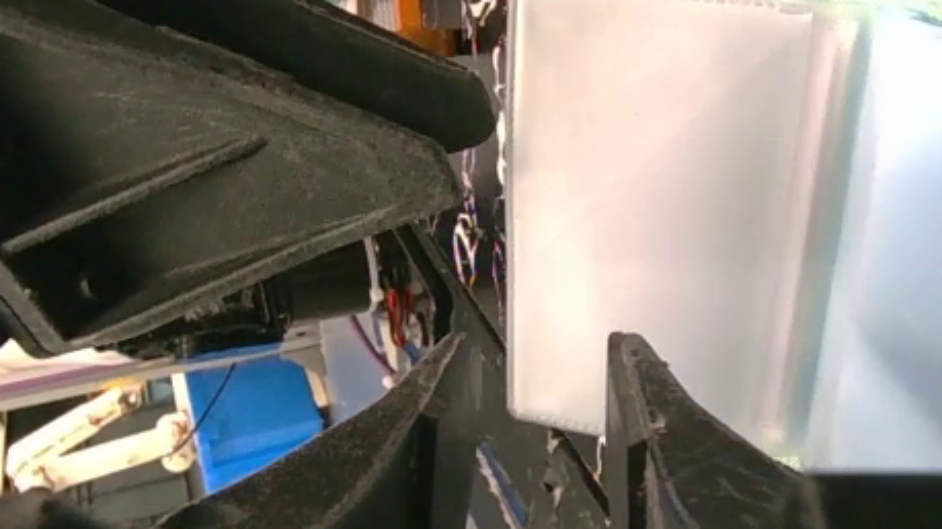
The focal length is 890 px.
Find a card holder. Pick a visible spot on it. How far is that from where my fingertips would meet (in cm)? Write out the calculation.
Where the fingertips would meet: pixel (537, 350), depth ~ 14.9 cm
Card holder: pixel (676, 87), depth ~ 16.7 cm
Forward = object depth - fingertip depth = 16.7 - 14.9 = 1.8 cm
Right of the fingertips ~ 2.5 cm
Down from the fingertips ~ -4.7 cm
Distance = sqrt(forward**2 + right**2 + down**2) = sqrt(1.8**2 + 2.5**2 + (-4.7)**2) = 5.6 cm
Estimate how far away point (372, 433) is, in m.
0.097
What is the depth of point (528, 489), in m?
0.370
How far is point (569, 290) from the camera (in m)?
0.184
